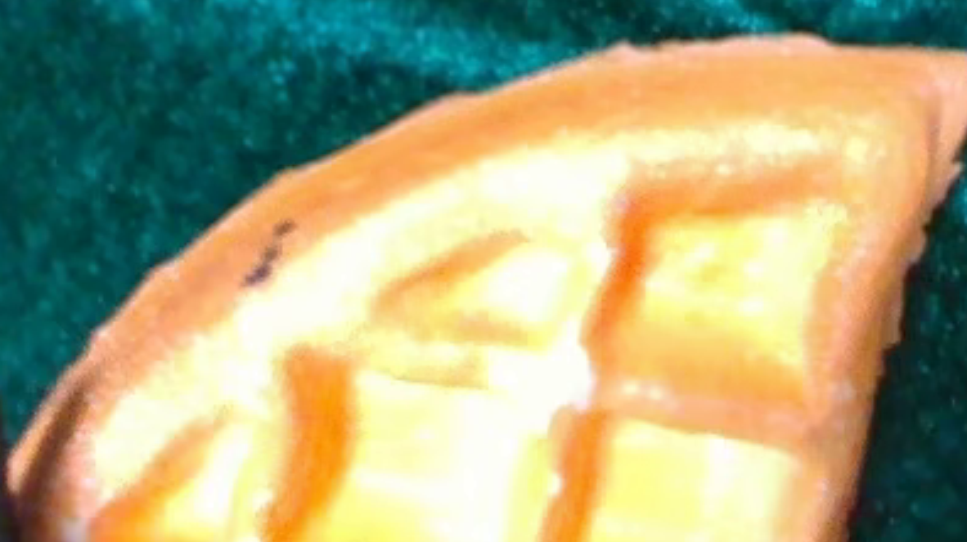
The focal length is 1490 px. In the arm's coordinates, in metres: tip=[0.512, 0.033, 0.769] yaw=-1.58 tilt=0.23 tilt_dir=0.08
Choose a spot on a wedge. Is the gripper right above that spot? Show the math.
Wedge: pixel (553, 356)
Where the gripper would land: (563, 460)
Offset right in the picture ≈ -0.001 m
Offset up in the picture ≈ 0.009 m
Picture right, in the arm's axes = (cos(yaw), sin(yaw)) = (cos(-1.58), sin(-1.58)) = (-0.009, -1.000)
Picture up, in the arm's axes = (-sin(yaw), cos(yaw)) = (1.000, -0.009)
Move = offset right × picture right + offset up × picture up = -0.001 × (-0.009, -1.000) + 0.009 × (1.000, -0.009) = (0.009, 0.001) m
New position = tip + move = (0.512, 0.033) + (0.009, 0.001) = (0.521, 0.034) m
Distance to move = √(0.009² + 0.001²) = 0.009 m
Lined up (within 0.02 m)? 0.009 < 0.02, so yes
